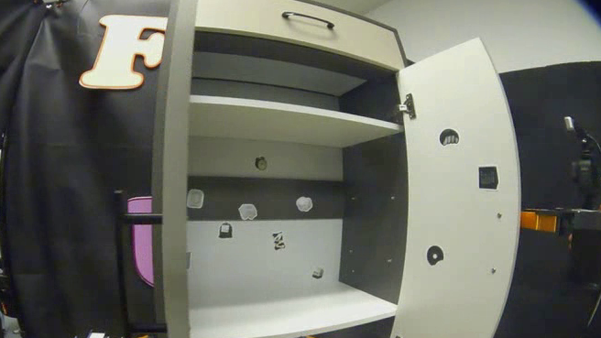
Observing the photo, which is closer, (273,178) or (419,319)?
(419,319)

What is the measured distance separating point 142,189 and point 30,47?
2.026 ft

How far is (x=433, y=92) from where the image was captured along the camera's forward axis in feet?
1.810

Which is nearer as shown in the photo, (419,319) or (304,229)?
(419,319)

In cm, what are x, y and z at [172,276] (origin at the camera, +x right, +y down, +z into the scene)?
(-8.1, 7.8, 16.3)

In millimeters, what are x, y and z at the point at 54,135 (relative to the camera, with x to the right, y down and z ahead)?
(-623, -134, 565)

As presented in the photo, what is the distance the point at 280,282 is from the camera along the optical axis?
2.298 ft

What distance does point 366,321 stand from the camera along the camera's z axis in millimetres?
513

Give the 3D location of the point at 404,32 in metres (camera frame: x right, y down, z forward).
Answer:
(0.946, -1.319, 2.132)

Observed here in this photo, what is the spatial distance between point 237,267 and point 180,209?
1.791 feet

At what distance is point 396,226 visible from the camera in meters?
0.627

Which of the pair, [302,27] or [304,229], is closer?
[302,27]

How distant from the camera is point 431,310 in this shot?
474 mm

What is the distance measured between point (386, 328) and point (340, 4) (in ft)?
7.934

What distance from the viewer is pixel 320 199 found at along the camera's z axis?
2.564ft

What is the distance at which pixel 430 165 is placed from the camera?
0.558 m

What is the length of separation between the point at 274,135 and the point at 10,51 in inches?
29.80

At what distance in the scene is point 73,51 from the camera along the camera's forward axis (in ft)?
1.968

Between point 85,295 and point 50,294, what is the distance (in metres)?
0.103

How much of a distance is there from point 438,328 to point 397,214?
291mm

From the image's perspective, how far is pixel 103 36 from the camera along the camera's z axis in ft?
2.106
